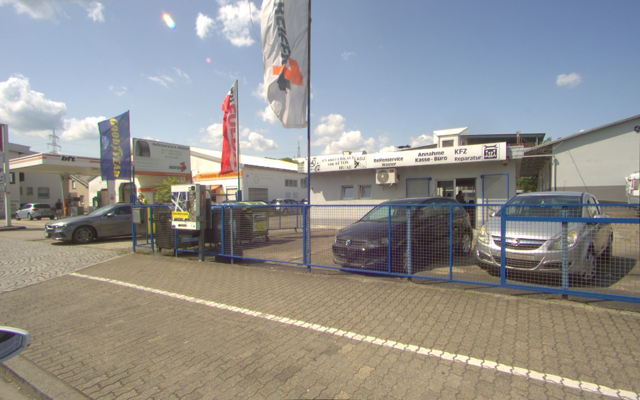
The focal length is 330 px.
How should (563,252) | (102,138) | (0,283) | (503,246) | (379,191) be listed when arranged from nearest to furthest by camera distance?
(503,246), (563,252), (0,283), (379,191), (102,138)

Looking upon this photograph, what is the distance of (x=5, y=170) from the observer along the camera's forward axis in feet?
65.6

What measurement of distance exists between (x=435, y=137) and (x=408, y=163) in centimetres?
6854

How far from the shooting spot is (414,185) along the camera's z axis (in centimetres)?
1452

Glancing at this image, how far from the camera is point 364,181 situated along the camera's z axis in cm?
1581

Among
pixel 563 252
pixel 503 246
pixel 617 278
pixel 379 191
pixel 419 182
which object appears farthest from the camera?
pixel 379 191

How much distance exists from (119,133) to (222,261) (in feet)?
43.0

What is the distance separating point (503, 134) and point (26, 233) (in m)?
75.8

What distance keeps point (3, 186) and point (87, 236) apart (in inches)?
537

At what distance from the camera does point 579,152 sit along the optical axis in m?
26.8

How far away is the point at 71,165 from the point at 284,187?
18.3 meters

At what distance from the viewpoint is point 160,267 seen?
7.06 metres

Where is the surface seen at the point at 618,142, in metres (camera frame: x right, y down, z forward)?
(23.28, -4.78, 25.55)

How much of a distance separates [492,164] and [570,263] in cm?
973

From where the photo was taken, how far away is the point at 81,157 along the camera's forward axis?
25861 mm

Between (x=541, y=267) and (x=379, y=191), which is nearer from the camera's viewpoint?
(x=541, y=267)

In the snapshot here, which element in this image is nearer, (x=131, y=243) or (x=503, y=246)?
(x=503, y=246)

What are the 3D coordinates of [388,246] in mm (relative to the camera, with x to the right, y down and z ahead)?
(1236, 713, 5958)

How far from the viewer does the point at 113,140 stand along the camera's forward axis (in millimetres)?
16715

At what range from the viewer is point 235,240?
26.4 feet

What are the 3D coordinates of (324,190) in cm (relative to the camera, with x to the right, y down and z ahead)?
(22, -76, 1697)

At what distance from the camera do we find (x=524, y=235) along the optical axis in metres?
5.25

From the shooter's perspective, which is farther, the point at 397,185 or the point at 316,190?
the point at 316,190
